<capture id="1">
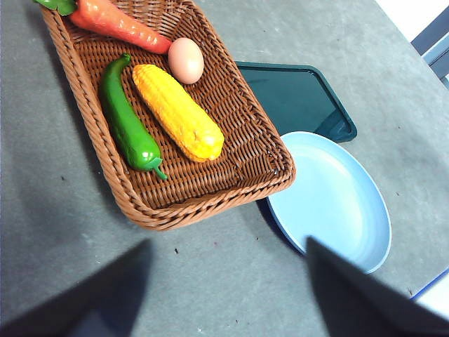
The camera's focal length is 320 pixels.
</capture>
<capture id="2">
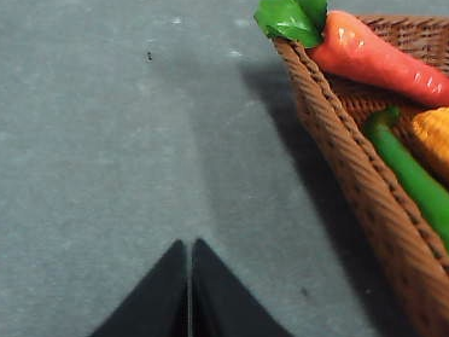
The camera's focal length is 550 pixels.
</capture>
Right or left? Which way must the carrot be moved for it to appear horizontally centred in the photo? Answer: left
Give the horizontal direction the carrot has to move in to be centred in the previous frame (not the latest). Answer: right
